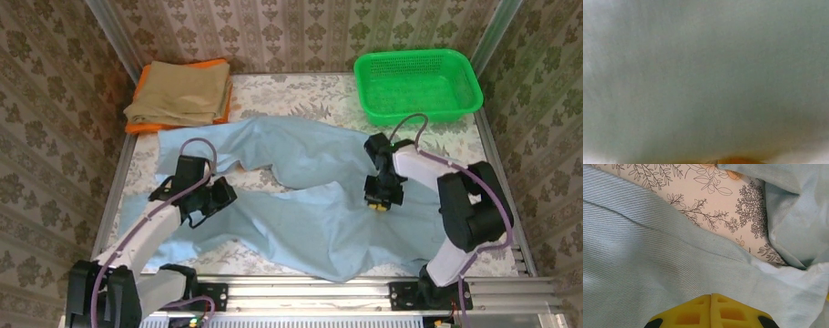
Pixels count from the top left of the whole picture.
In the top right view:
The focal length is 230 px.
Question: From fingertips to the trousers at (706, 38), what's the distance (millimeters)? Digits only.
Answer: 52

